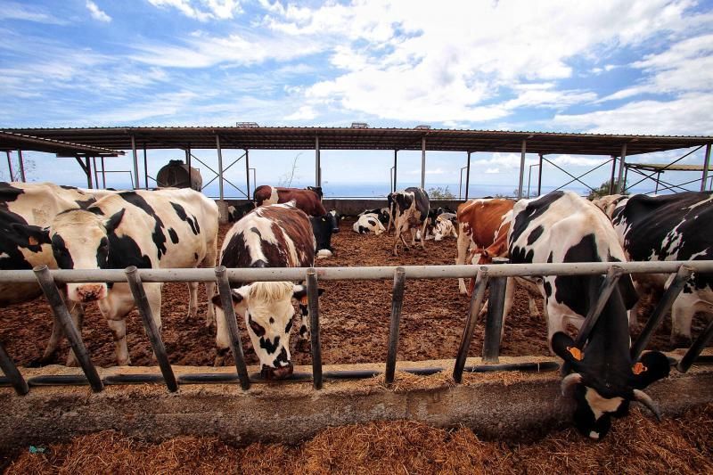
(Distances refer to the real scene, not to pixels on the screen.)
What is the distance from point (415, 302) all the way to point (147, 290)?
3.56 m

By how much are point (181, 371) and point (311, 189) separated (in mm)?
12104

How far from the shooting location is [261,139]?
50.8 ft

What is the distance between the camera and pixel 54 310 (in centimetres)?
204

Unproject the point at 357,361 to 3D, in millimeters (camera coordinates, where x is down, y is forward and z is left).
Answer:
(1289, 3406, -14)

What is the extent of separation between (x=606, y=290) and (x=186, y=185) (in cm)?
1778

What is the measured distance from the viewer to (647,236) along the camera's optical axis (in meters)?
4.07

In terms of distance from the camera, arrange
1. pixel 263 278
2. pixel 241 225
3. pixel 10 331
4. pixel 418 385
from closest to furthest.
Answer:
pixel 263 278 < pixel 418 385 < pixel 241 225 < pixel 10 331

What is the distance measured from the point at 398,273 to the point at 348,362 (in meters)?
1.77

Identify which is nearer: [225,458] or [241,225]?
[225,458]

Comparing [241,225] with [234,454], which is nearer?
[234,454]

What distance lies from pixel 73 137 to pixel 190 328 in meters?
15.3

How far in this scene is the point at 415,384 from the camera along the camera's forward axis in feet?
7.80

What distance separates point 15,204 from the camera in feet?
11.9

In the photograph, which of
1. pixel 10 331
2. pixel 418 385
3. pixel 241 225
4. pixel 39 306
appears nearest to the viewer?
pixel 418 385

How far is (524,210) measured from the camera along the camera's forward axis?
399 cm

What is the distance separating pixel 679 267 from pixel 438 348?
2.23 m

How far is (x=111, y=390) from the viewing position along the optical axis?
7.56 feet

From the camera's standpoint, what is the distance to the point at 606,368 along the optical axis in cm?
201

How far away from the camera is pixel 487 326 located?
2.53 m

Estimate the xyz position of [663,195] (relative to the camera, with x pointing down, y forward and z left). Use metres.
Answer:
(-0.60, 4.68, -4.39)

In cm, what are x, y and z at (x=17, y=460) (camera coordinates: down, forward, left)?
(148, 218, 226)

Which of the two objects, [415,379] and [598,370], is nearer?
[598,370]
